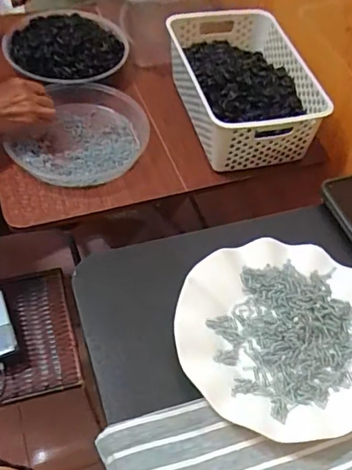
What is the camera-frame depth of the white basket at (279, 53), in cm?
84.5
